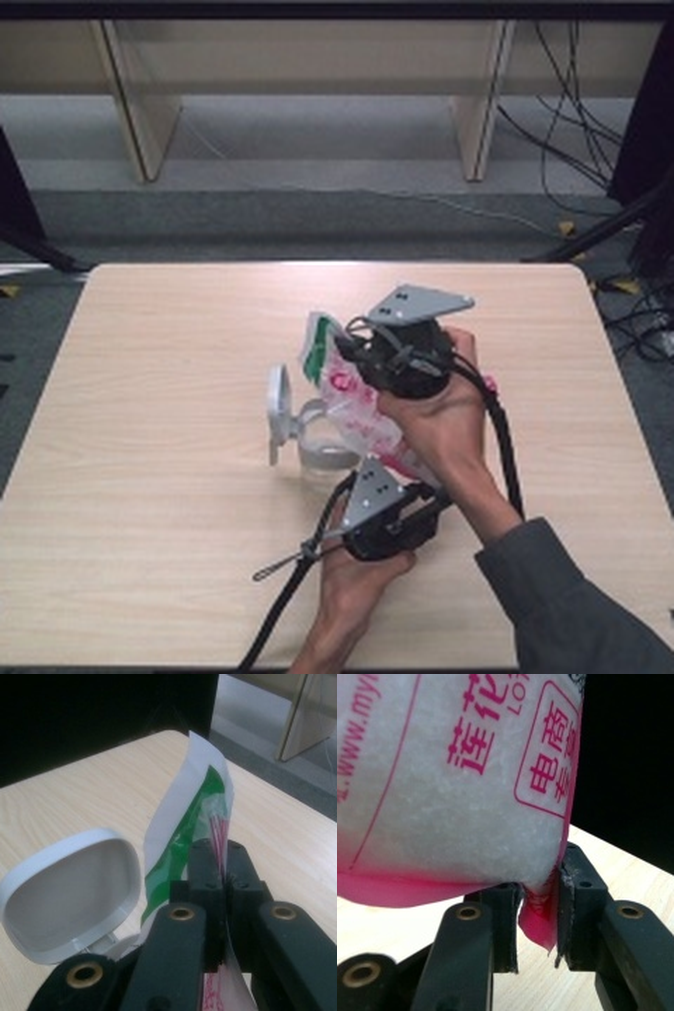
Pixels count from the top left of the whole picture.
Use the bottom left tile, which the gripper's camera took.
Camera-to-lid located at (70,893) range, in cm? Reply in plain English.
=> Its depth is about 16.4 centimetres.
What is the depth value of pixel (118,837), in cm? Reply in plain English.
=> Close to 16.2 centimetres.
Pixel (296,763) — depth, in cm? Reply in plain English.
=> It's roughly 181.1 centimetres from the lens.
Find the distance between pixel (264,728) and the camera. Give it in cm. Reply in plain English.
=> About 210.8 centimetres from the camera.
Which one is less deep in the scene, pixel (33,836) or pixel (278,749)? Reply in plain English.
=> pixel (33,836)
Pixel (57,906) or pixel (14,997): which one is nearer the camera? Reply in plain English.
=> Pixel (57,906) is nearer.
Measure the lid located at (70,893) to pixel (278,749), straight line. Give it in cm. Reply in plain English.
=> Roughly 184.8 centimetres.
